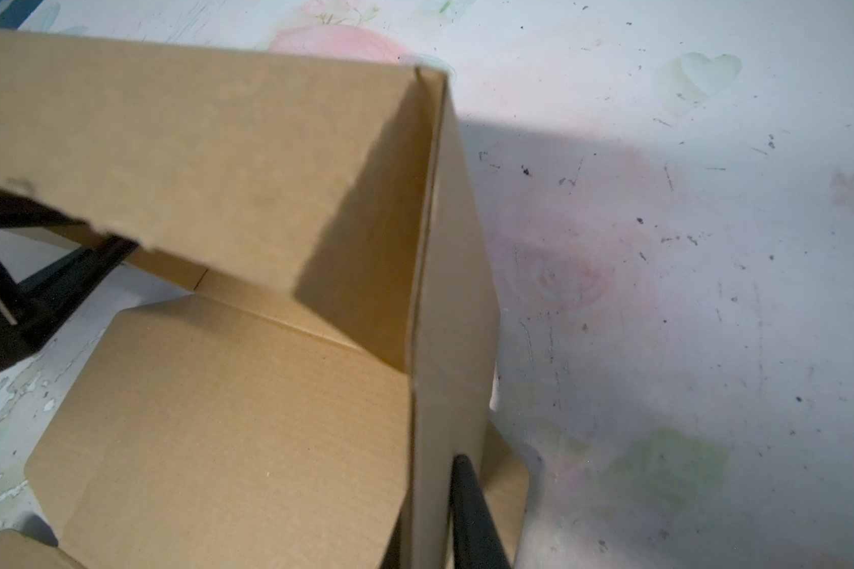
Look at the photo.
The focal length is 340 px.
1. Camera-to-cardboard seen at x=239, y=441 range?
18.7 cm
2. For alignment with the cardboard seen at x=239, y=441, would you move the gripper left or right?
left
